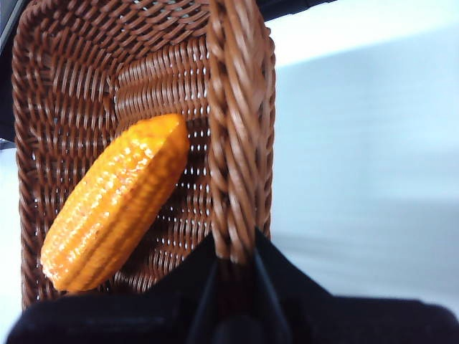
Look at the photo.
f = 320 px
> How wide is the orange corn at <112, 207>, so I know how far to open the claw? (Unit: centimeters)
Approx. 4.6 centimeters
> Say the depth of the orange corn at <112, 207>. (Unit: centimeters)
Approx. 17.0 centimeters
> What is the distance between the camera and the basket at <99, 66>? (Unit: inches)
Approx. 9.4 inches
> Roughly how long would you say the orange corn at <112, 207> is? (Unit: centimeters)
Approx. 11.9 centimeters
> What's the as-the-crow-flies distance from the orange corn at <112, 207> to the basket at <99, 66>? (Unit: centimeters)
Approx. 12.3 centimeters
